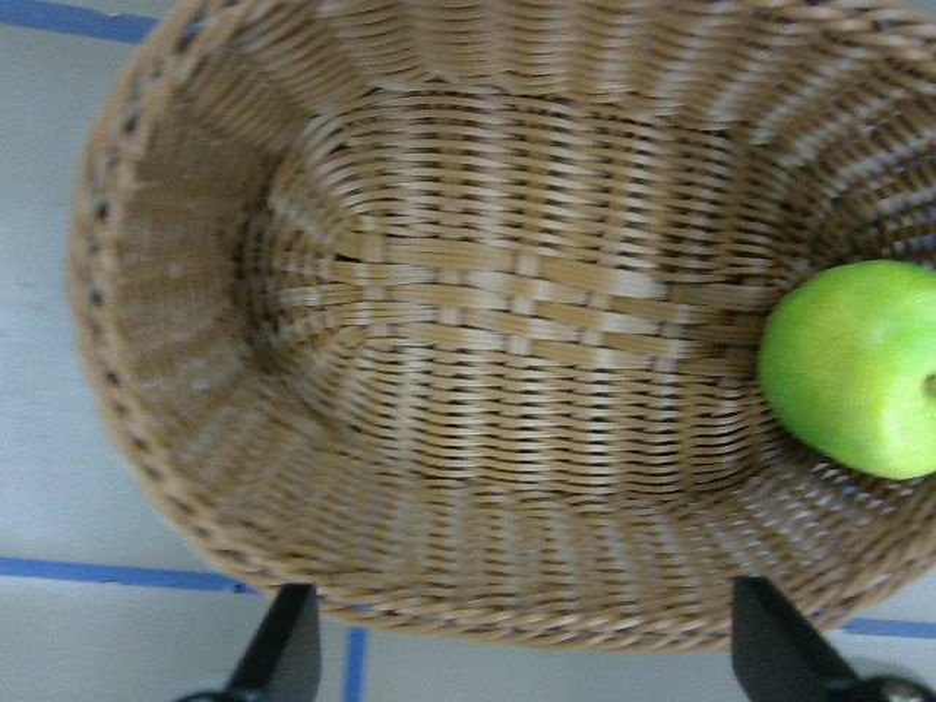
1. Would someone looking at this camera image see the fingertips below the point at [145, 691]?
no
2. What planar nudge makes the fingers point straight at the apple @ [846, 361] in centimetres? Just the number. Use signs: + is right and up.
(12.3, 4.7)
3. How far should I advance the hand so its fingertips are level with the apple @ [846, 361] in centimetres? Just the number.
8.7
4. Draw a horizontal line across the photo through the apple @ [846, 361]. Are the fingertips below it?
yes
